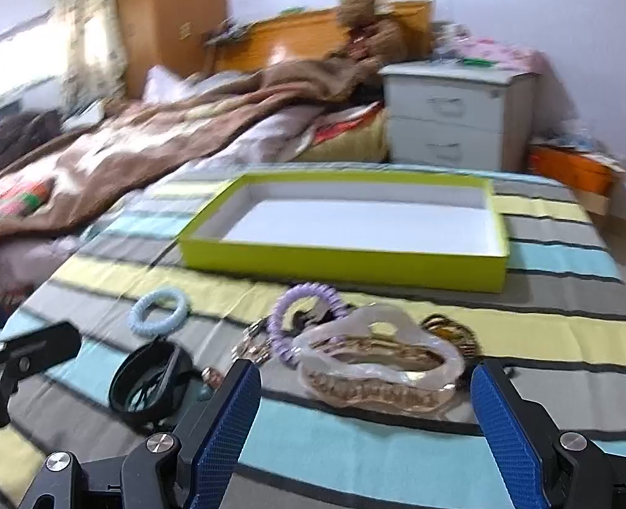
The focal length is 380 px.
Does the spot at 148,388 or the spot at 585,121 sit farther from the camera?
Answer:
The more distant is the spot at 585,121.
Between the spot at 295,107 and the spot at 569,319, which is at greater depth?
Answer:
That's the spot at 295,107.
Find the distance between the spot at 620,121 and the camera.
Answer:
The spot at 620,121 sits about 95.9 cm away.
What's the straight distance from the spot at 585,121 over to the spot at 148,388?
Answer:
Around 149.7 cm.
